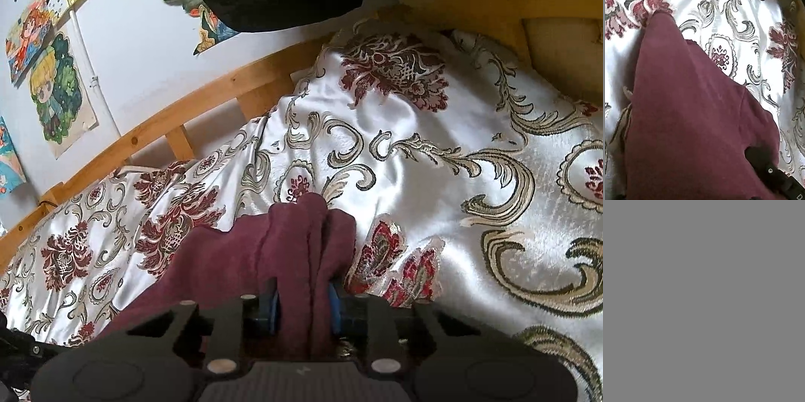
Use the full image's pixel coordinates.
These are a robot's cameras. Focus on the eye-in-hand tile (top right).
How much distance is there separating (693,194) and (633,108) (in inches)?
3.16

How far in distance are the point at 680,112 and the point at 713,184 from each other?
0.059 metres

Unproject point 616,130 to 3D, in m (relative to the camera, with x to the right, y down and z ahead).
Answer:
(-0.069, 0.022, 0.171)

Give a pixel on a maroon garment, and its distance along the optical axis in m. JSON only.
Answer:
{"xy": [686, 117], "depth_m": 0.174}

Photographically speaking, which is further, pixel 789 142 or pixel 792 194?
pixel 789 142

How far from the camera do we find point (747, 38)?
40.5cm

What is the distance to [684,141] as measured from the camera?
15.8 cm

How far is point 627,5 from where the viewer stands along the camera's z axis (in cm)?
24.1

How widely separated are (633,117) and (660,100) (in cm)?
2.4

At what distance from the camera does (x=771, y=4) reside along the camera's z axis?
1.524 ft

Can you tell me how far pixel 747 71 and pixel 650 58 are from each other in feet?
0.720

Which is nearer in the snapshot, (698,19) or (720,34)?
(698,19)

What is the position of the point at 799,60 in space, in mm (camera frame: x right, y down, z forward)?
(242, -110, 562)

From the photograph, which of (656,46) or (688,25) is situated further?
(688,25)

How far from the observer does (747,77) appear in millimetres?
384

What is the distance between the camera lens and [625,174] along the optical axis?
0.157 meters

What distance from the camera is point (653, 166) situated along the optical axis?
145 millimetres

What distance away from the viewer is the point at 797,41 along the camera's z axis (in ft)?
1.706
